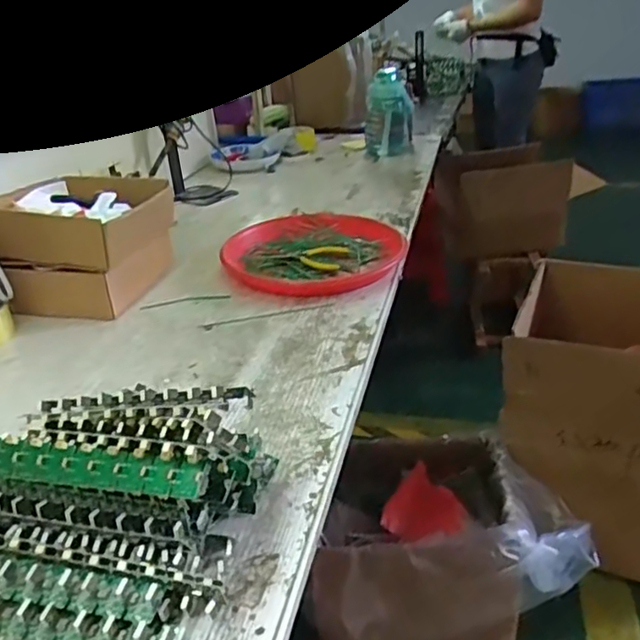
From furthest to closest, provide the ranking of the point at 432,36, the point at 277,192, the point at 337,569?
the point at 432,36 > the point at 277,192 > the point at 337,569

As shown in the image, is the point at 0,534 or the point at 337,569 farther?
the point at 337,569

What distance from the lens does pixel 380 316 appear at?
0.846 m

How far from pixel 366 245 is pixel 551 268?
0.620m

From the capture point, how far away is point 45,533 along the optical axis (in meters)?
0.481

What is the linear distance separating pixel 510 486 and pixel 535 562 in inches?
5.86

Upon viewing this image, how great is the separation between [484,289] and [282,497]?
1582 mm

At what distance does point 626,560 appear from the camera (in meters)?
1.221

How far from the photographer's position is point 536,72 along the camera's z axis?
248.3cm

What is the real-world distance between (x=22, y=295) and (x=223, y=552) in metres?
0.553

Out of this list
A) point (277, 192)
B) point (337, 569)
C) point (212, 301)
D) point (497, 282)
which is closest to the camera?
point (212, 301)

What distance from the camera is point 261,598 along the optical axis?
46.0 centimetres

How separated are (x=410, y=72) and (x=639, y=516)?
1822 mm

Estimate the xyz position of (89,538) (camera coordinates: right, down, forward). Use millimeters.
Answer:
(-177, 168, 475)

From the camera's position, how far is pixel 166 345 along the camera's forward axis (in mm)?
794

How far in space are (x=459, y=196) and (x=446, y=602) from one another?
1318mm

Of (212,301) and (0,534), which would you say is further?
(212,301)

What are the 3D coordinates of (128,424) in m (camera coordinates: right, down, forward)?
(-0.153, 0.083, 0.496)

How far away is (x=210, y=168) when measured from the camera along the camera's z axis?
1.498 m

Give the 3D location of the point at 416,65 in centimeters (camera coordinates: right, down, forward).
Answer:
(36.8, -97.3, 237.4)

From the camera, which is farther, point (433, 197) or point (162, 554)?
point (433, 197)

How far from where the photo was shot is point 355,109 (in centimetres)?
192.4

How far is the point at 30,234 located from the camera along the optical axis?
82.9 cm
